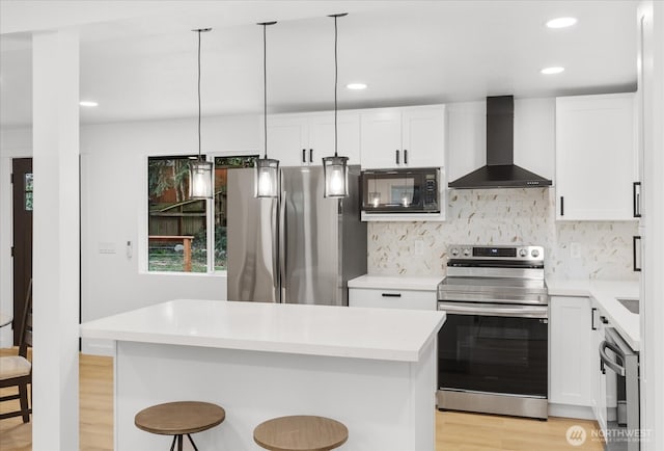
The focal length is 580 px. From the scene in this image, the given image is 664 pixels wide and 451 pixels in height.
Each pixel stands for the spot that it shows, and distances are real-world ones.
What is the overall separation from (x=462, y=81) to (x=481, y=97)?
0.58 metres

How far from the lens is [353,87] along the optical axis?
168 inches

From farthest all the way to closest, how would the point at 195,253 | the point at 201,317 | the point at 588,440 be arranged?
the point at 195,253 → the point at 588,440 → the point at 201,317

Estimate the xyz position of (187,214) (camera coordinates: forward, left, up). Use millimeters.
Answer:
(5801, 1449, 109)

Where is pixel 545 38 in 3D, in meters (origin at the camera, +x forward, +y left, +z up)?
(3.17, -1.17, 1.02)

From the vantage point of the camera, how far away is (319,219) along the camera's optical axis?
14.5 ft

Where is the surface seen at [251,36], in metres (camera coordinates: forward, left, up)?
(3.18, 0.44, 1.03)

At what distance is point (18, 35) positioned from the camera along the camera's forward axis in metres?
2.73

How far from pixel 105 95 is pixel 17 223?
2.67 metres

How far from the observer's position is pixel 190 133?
5.63 m

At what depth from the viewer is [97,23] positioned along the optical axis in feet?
8.38

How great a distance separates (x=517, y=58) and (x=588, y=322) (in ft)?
6.15

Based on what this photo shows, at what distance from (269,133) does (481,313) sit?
2.27 m

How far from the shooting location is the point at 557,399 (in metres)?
4.11

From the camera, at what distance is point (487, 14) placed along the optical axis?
9.17 feet

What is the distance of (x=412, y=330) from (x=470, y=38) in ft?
5.49

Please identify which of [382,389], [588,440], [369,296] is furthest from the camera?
[369,296]

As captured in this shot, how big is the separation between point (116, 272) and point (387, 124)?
317cm

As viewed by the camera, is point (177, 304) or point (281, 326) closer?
point (281, 326)

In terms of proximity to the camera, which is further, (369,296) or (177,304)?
(369,296)

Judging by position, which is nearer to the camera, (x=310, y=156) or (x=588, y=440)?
(x=588, y=440)

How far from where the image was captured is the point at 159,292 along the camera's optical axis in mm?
5707

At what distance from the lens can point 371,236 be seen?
5.13m
